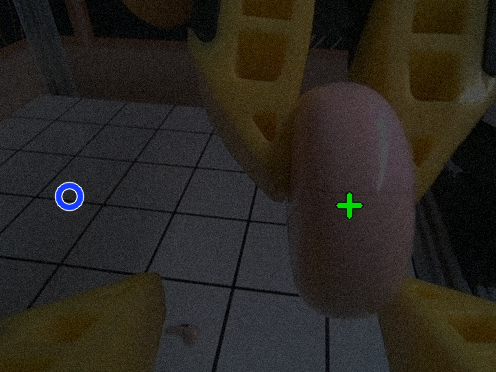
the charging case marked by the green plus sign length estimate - 4.4 cm
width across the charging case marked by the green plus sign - 2.2 cm
